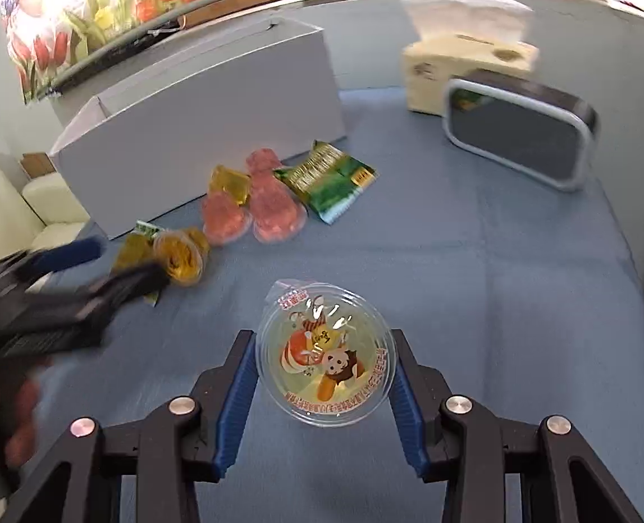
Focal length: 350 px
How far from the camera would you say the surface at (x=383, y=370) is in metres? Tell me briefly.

Somewhere near 0.100 m.

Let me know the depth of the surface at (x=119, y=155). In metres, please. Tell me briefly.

Depth: 0.270 m.

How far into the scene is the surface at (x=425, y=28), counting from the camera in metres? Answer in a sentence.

It's about 0.291 m away.

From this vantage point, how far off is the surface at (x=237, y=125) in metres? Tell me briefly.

Looks like 0.298 m.

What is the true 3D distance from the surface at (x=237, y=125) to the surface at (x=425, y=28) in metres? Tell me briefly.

Around 0.223 m, point to point.

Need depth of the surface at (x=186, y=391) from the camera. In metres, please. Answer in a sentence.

The depth is 0.196 m.

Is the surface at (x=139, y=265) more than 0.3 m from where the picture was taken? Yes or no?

no

